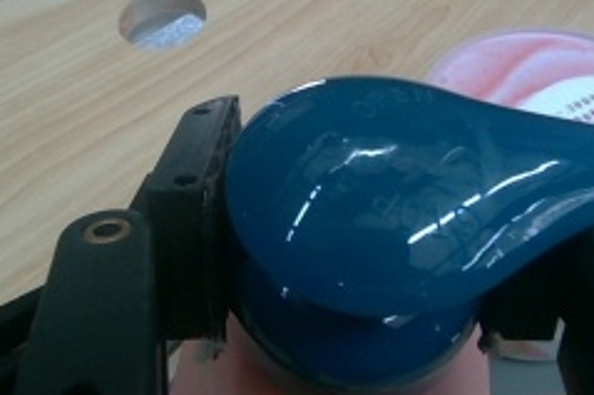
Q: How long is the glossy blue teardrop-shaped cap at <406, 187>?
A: approx. 0.045 m
